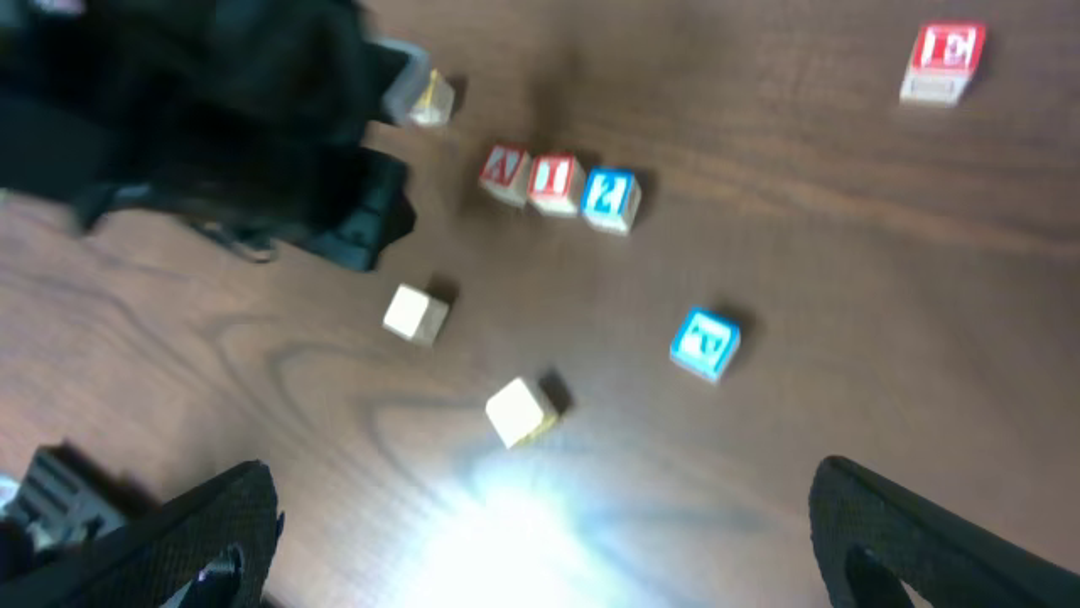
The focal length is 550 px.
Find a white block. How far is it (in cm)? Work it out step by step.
Pixel: (414, 318)
Opposite edges: (392, 304), (439, 328)
Apparent size = sqrt((439 - 392)^2 + (328 - 304)^2) = 53 px
Physical size ≈ 3.8 cm
Distance from the camera = focal length * physical size / apparent size = 550 * 3.8 / 53 = 39.4 cm
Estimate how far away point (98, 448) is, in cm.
53.9
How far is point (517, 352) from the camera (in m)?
0.389
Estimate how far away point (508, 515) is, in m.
0.364
